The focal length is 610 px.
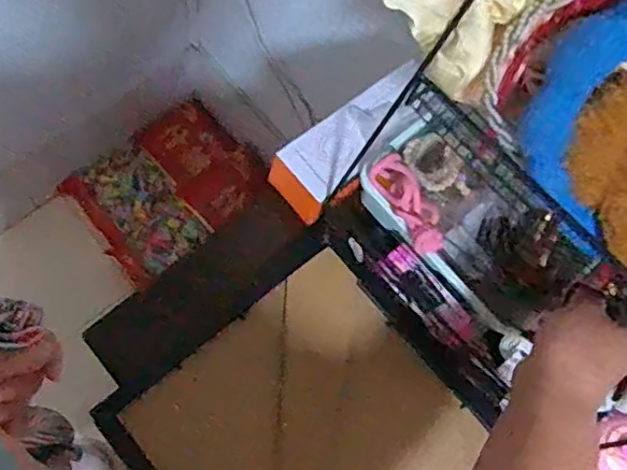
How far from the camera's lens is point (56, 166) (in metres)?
1.16

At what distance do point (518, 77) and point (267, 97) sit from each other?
2.735 feet

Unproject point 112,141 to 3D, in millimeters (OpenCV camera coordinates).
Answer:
(-412, -191, 1204)

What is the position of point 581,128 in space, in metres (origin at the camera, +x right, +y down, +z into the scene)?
(0.144, -0.058, 0.363)

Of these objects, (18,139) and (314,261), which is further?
(18,139)

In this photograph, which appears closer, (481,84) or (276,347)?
(481,84)

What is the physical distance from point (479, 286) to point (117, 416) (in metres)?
0.33

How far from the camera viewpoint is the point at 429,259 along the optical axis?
0.54 meters

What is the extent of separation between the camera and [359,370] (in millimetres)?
551

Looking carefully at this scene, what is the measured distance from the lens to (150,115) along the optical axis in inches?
47.98

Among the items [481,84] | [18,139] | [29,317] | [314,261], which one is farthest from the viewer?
[18,139]

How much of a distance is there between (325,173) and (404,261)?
0.10 metres

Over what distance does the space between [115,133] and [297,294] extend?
2.606ft

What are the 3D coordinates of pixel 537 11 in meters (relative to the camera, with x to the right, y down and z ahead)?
(0.122, -0.124, 0.367)

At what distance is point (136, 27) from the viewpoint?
1073mm

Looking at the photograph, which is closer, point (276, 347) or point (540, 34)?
point (540, 34)

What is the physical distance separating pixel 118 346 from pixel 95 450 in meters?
0.64

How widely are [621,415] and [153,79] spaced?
3.166 ft

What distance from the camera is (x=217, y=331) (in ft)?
1.78

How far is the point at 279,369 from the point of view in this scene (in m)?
0.55

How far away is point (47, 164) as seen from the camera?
3.747 ft

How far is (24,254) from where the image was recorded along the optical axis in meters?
1.18

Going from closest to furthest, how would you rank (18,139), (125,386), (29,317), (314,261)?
(29,317), (125,386), (314,261), (18,139)
